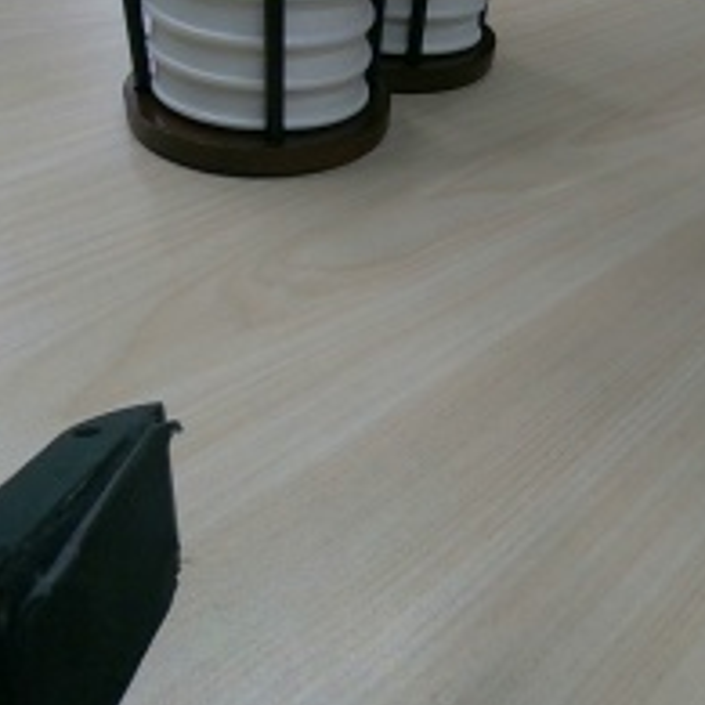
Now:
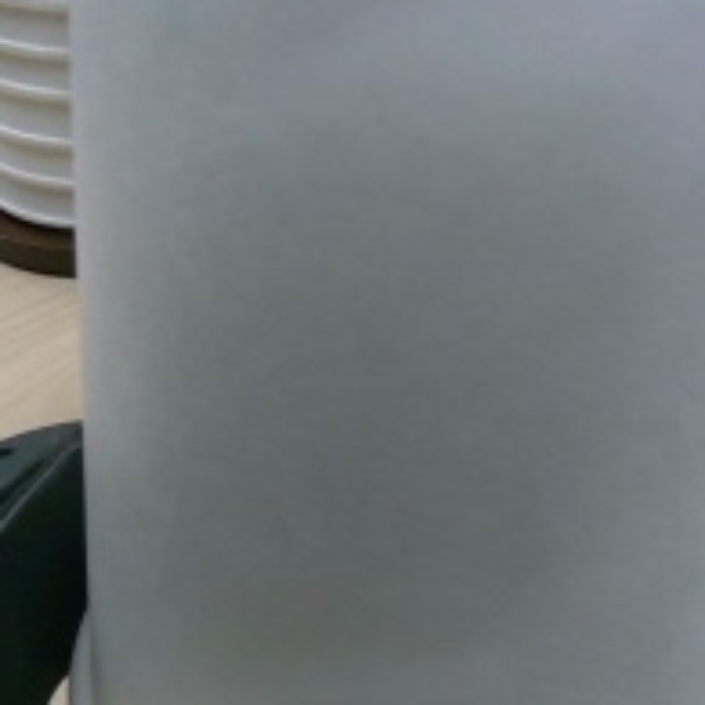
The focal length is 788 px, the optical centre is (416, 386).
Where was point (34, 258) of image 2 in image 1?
[198, 156]
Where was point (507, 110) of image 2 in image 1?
out of view
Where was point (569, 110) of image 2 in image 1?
out of view
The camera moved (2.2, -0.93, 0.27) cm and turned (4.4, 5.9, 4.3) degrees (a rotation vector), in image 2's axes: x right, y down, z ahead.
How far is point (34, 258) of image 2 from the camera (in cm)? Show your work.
In image 1: (198, 156)
Lens distortion: small
Without the rotation = (198, 156) rotated by (-4.4, -5.9, -4.3) degrees = (98, 234)
Disparity in x = 98 - 34 = 64 px
Pixels from centre = 98 - 416 = -318 px
Depth = (focal length * move right - pixels from centre * move ahead) / disparity = (788 * 2.2 - (-318) * 0.27) / 64 = (1733.6 - (-85.86)) / 64 = 1819.46 / 64 = 28.4 cm
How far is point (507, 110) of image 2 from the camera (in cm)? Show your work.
In image 1: out of view, so can't triangulate
Depth ≈ 4.6 cm
